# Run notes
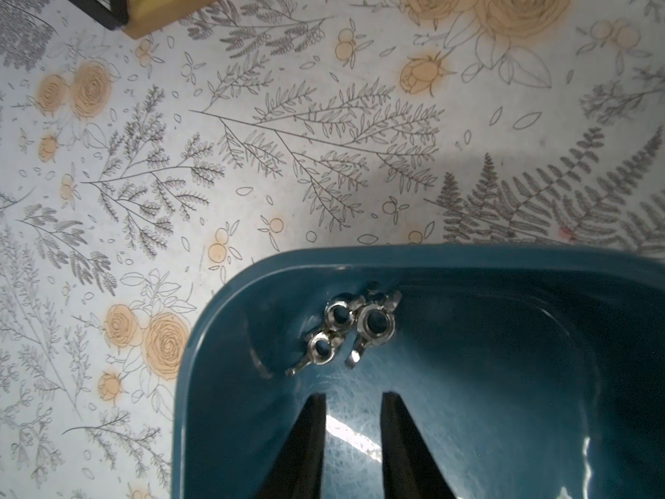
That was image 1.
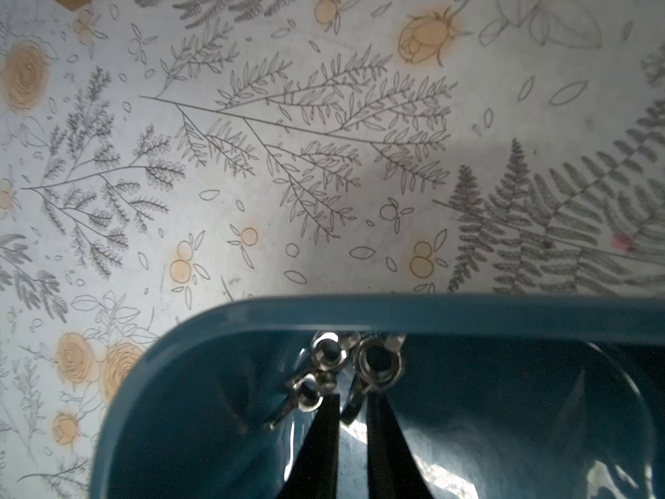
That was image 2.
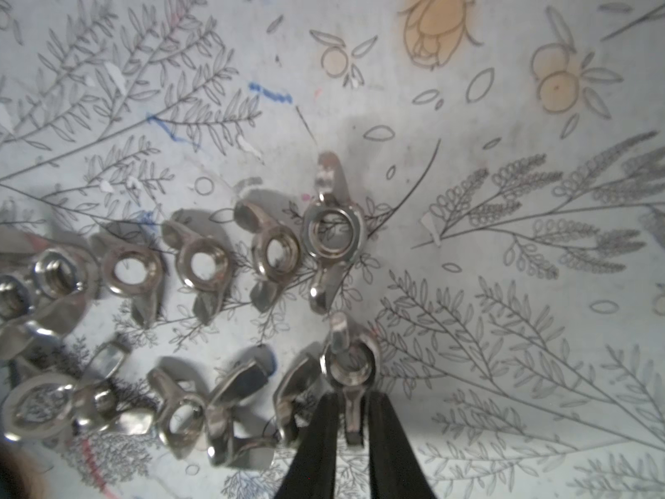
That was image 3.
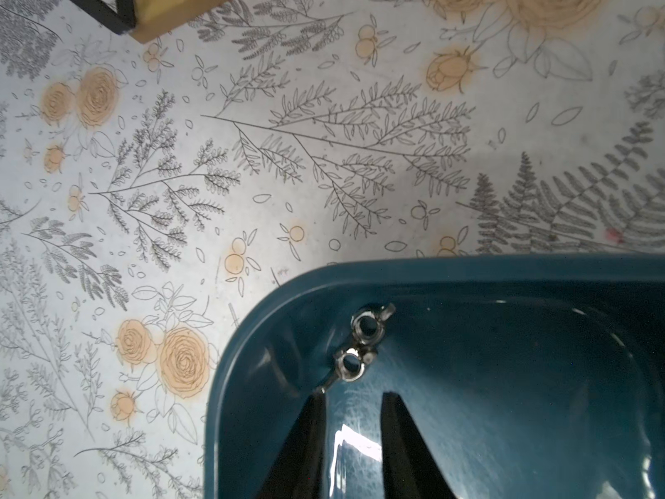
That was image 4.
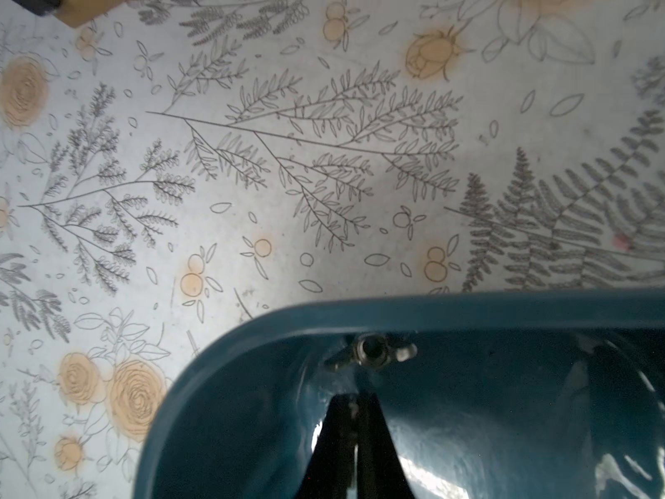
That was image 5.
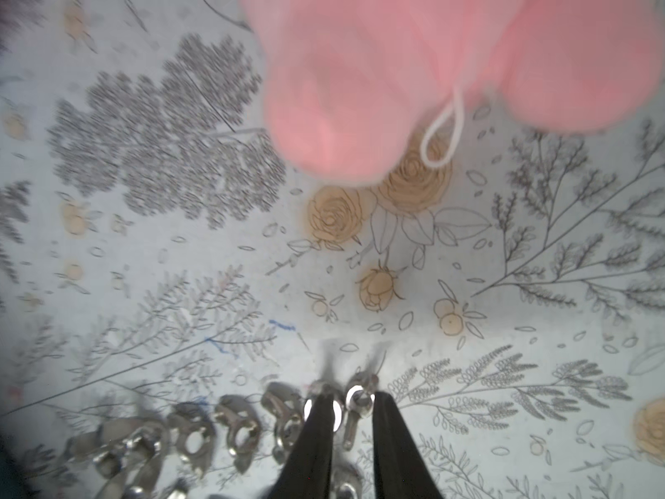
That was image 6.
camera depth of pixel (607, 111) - 6.0 centimeters.
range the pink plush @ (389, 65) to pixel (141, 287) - 16.0 centimeters.
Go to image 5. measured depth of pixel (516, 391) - 10.0 centimeters.
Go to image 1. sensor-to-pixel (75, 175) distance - 21.8 centimeters.
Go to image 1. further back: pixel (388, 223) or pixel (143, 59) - Pixel (143, 59).
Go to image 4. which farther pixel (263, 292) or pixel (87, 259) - Pixel (87, 259).
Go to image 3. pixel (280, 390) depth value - 10.0 centimeters.
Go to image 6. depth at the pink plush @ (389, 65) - 5.4 centimeters.
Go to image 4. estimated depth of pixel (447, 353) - 12.4 centimeters.
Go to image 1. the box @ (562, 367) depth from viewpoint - 11.3 centimeters.
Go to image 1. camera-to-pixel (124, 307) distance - 19.8 centimeters.
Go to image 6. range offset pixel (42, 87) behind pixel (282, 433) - 2.9 centimeters.
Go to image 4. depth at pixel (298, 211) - 15.5 centimeters.
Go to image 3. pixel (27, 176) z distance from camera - 10.7 centimeters.
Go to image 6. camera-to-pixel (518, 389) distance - 12.5 centimeters.
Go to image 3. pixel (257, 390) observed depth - 9.8 centimeters.
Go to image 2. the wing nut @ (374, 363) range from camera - 10.7 centimeters.
